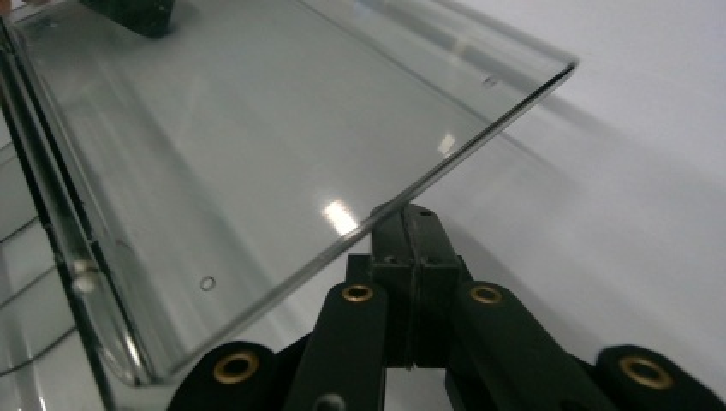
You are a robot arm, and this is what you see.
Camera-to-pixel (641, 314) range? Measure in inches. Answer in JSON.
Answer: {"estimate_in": 4}
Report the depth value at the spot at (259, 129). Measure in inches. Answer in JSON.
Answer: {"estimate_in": 6}
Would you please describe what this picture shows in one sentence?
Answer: A black robot gripper is at the edge of a clear, flat panel above a pale surface, with part of a dark green object near the top and a wire-like structure at the left.
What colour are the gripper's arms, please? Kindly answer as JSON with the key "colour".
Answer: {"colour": "black"}
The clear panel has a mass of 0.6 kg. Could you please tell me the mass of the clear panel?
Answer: The clear panel has a mass of 0.6 kg.
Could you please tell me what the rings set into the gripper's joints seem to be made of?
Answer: They seem to be made of a brass-like metal.
